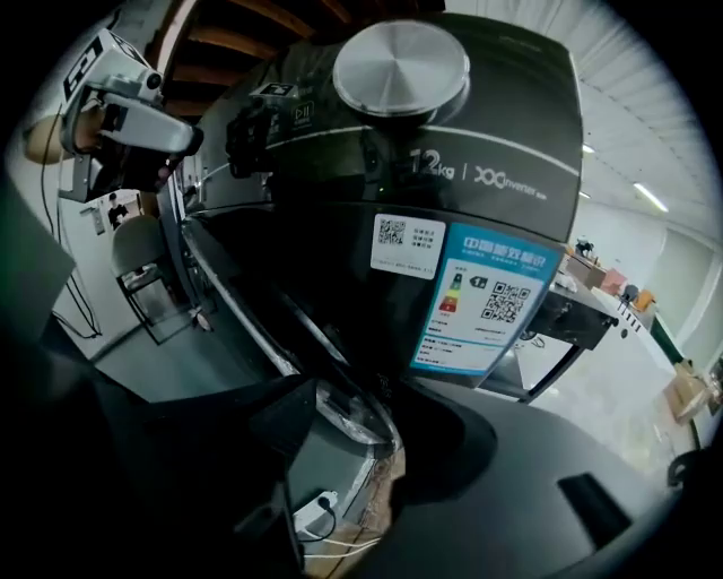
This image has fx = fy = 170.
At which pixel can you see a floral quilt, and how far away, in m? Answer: I can't tell, because I don't see any floral quilt.
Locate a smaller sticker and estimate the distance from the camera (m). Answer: column 407, row 245, 0.09 m
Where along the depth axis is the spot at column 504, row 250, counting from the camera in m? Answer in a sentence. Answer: It's about 0.07 m away.
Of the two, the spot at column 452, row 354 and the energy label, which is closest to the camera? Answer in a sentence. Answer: The energy label is the nearer one.
